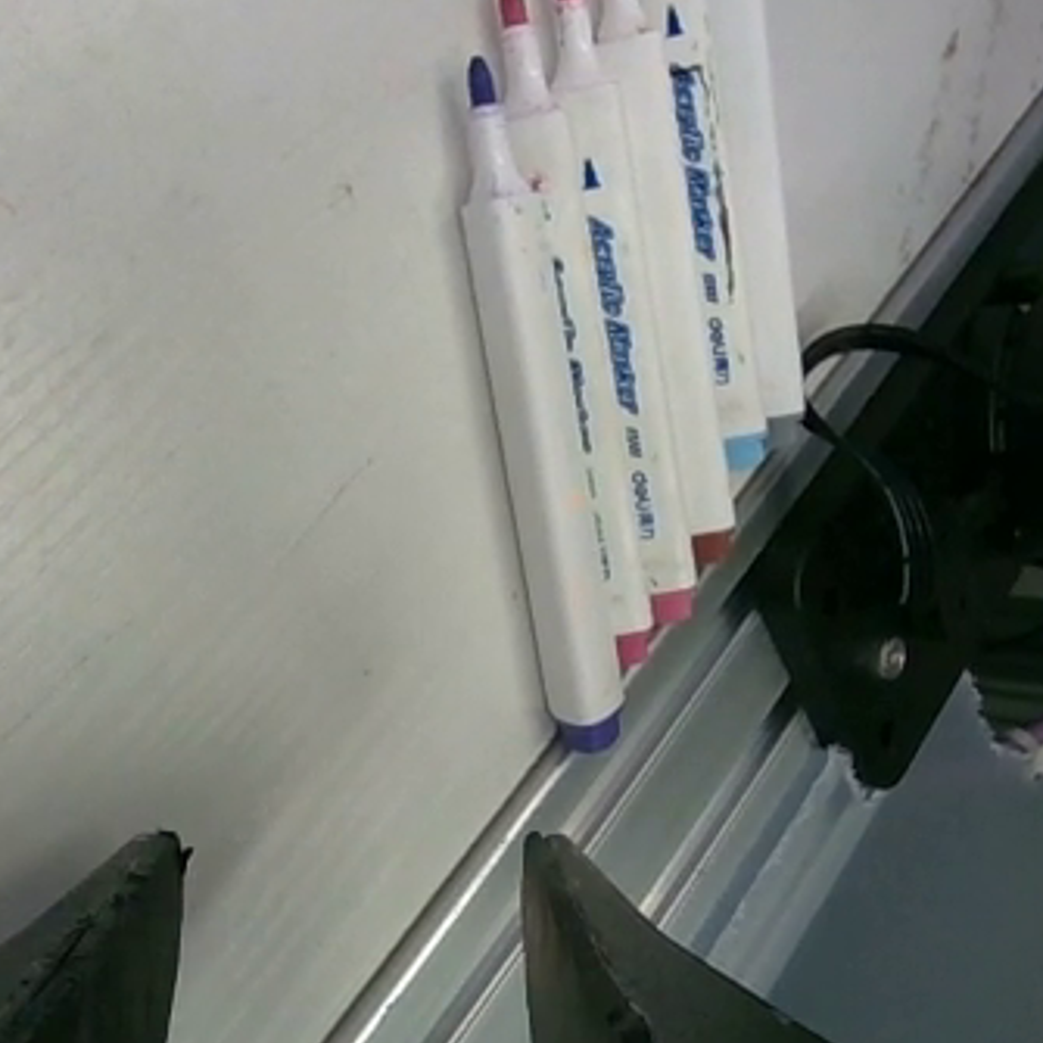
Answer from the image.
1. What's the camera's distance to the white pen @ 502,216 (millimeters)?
184 millimeters
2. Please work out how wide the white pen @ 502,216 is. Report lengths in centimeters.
1.3 centimeters
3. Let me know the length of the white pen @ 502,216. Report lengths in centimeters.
11.2 centimeters
